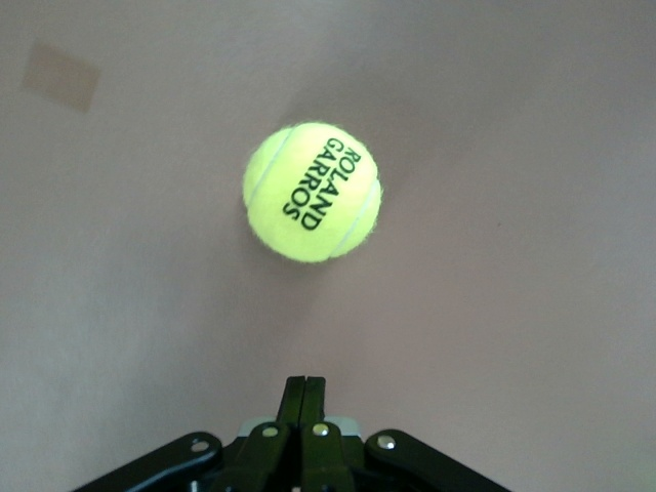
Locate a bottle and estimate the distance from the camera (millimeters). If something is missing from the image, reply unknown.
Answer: unknown
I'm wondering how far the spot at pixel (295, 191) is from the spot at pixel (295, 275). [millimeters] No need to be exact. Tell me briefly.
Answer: I get 79 mm.
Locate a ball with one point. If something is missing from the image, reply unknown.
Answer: (313, 193)
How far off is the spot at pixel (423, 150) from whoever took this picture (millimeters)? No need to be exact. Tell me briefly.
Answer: Close to 231 mm.
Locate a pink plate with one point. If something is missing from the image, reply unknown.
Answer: unknown
